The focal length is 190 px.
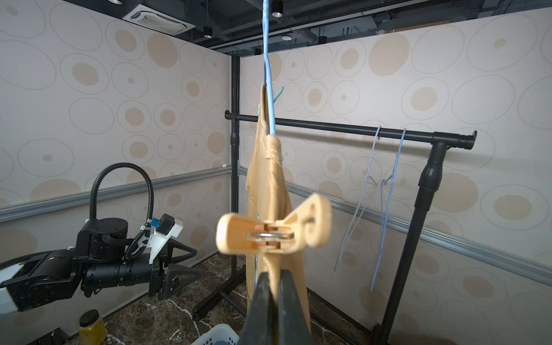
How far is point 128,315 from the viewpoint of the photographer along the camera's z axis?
705 millimetres

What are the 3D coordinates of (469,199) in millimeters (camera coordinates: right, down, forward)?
(510, 70, 506)

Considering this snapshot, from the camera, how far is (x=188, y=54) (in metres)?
0.78

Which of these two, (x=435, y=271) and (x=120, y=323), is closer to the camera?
(x=435, y=271)

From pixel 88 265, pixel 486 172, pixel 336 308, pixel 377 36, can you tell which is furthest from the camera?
pixel 336 308

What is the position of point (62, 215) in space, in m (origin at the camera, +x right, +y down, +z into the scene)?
(-0.657, 0.127, 0.593)

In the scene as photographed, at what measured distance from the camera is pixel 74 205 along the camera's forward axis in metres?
0.59

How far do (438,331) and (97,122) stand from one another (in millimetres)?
1240

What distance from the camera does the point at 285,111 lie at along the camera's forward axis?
82.3 cm

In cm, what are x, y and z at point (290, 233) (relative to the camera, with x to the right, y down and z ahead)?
(0.7, 2.6, 8.5)

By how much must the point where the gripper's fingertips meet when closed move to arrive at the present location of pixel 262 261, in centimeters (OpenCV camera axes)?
(-0.7, -1.1, -0.5)

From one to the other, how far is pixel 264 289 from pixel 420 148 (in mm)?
643

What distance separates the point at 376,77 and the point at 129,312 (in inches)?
45.07

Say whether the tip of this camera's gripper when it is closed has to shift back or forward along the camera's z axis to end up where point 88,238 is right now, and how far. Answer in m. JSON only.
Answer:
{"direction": "forward", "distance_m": 0.248}

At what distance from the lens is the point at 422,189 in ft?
1.28

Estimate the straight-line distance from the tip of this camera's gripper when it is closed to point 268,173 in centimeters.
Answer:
5.1

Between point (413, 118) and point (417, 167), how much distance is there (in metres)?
0.13

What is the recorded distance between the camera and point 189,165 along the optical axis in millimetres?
886

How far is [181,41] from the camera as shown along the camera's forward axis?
0.75 meters

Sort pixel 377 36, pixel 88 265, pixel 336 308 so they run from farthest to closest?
pixel 336 308 > pixel 377 36 > pixel 88 265

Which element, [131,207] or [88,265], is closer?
[88,265]

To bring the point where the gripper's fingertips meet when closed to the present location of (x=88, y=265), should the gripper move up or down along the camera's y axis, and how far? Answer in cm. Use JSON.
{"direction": "down", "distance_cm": 11.2}

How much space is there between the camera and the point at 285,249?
0.272ft

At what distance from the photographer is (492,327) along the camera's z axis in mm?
520

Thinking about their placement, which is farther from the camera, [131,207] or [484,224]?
[131,207]

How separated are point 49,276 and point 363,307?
2.956ft

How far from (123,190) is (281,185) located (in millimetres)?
801
